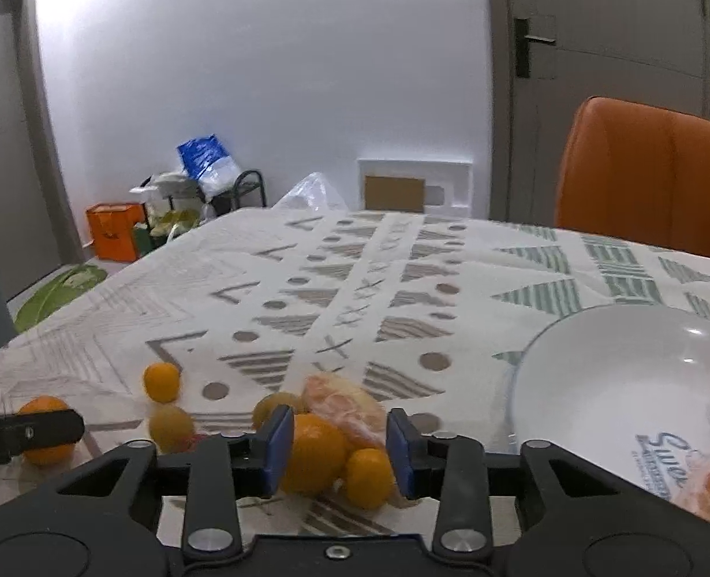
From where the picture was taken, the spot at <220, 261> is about 42 cm away.
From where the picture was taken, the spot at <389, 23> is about 143 cm away.
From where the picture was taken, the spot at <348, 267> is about 38 cm away.
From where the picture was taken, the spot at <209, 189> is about 175 cm away.
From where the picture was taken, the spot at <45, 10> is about 166 cm away.
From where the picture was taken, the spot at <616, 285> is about 32 cm away.
